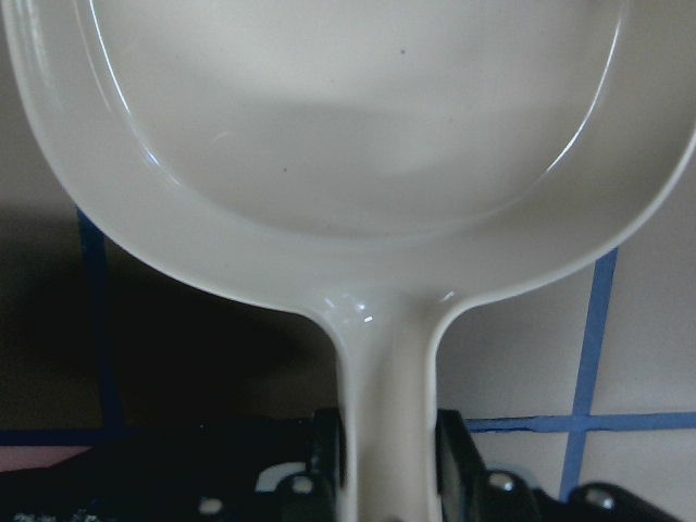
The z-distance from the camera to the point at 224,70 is 7.5 inches.
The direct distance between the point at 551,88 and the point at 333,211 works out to 3.9 inches.
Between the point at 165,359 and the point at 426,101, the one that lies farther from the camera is the point at 165,359.
